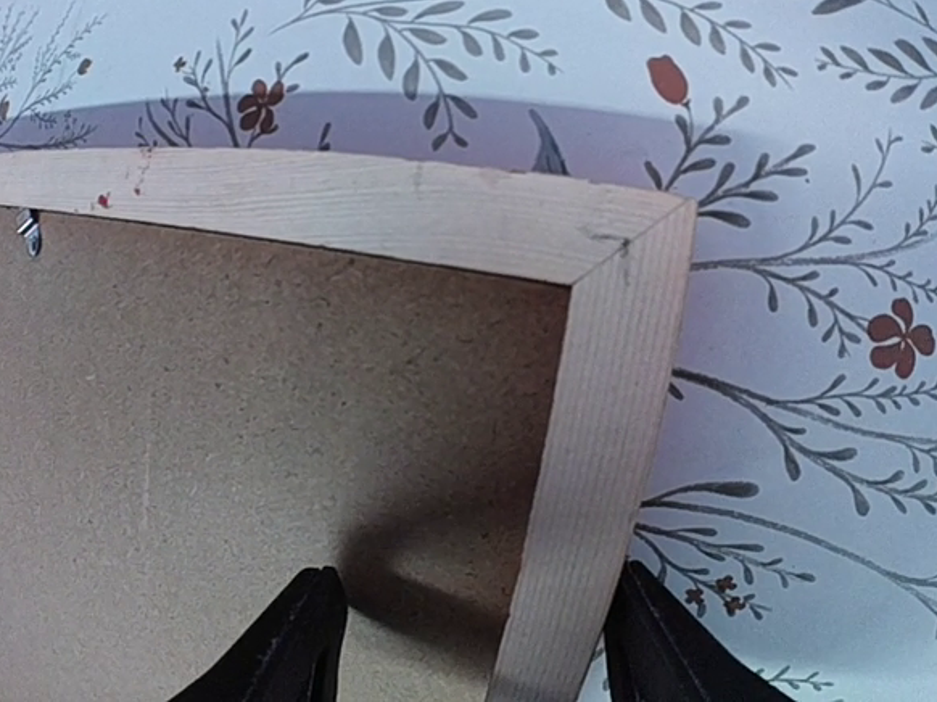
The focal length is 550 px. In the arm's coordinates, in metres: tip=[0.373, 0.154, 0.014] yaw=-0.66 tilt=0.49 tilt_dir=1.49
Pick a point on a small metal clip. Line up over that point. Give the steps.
Small metal clip: pixel (29, 227)
Where the gripper would land: (471, 592)
Offset right in the picture ≈ -0.129 m
Offset up in the picture ≈ 0.080 m
Picture right, in the arm's axes = (cos(yaw), sin(yaw)) = (cos(-0.66), sin(-0.66)) = (0.790, -0.613)
Picture up, in the arm's axes = (-sin(yaw), cos(yaw)) = (0.613, 0.790)
Move = offset right × picture right + offset up × picture up = -0.129 × (0.790, -0.613) + 0.080 × (0.613, 0.790) = (-0.053, 0.142) m
Goal = tip + move = (0.373, 0.154) + (-0.053, 0.142) = (0.320, 0.296) m
Length of the move = √((-0.053)² + 0.142²) = 0.152 m
Lined up before the move (within 0.02 m)? 0.152 ≥ 0.02, so no
